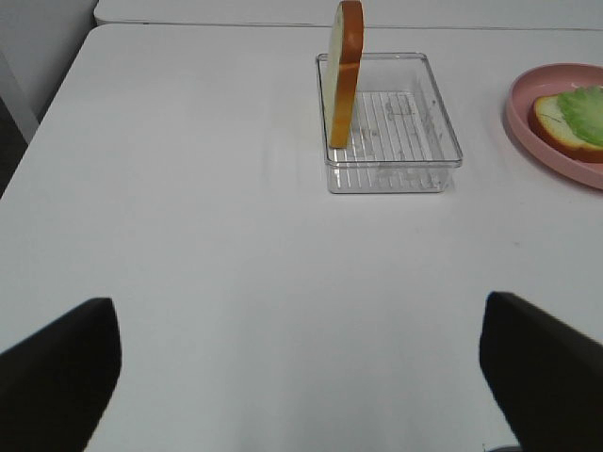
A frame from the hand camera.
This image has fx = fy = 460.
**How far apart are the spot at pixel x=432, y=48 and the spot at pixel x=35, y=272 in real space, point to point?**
The estimated distance from the spot at pixel x=35, y=272 to the spot at pixel x=432, y=48 is 56.5 centimeters.

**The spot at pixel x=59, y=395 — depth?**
The spot at pixel x=59, y=395 is at a depth of 9.3 centimeters.

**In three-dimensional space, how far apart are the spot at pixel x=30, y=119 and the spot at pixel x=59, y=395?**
The spot at pixel x=30, y=119 and the spot at pixel x=59, y=395 are 61.2 centimeters apart.

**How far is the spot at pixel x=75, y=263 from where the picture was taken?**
From where the picture was taken, the spot at pixel x=75, y=263 is about 42.0 centimeters away.

